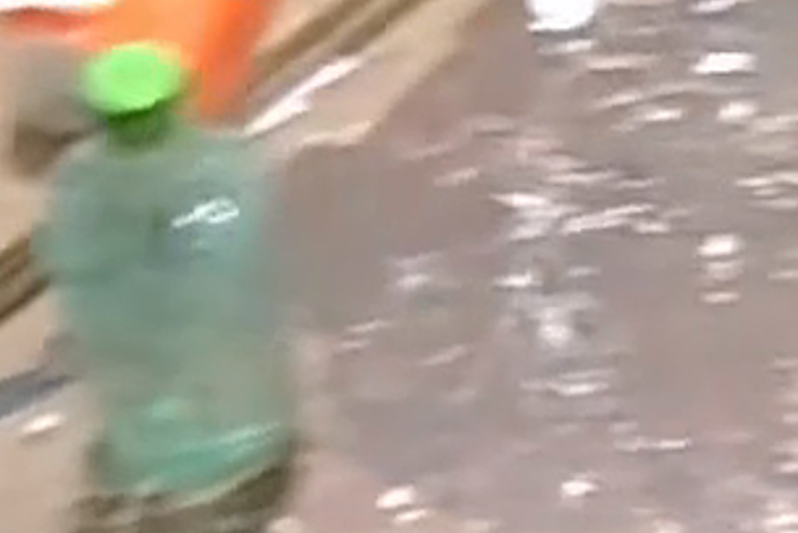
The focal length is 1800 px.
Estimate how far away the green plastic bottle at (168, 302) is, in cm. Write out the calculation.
Edge pixels: (135, 43), (192, 504)
Physical size ≈ 16.5 cm
Size in the image = √((192 − 135)² + (504 − 43)²) = 465 px
Distance from the camera = focal length × physical size ÷ size in the image = 1800 × 16.5 ÷ 465 = 63.9 cm
